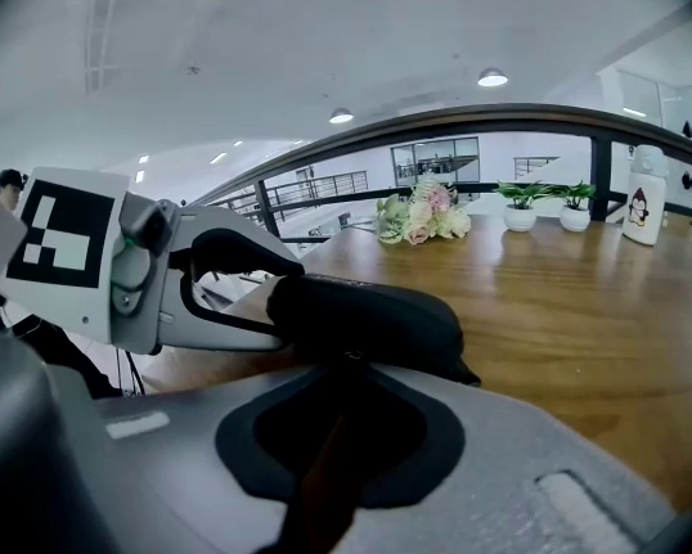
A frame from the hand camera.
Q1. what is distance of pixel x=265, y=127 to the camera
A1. It's 2.99 metres away.

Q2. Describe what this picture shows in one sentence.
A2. Seen from a wrist or gripper camera, a gray and white robotic gripper with a black-and-white marker is at a dark, elongated object by a wooden table that holds flowers, two small potted plants and a white bottle, with a railing and a bright indoor space behind.

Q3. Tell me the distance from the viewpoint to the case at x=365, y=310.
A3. Somewhere near 0.12 metres.

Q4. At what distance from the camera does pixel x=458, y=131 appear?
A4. It's about 0.40 metres away.

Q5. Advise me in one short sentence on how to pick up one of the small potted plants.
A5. Grip it gently around the white pot rather than by the leaves, and keep it upright.

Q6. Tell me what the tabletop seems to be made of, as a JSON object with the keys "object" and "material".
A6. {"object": "tabletop", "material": "wood"}

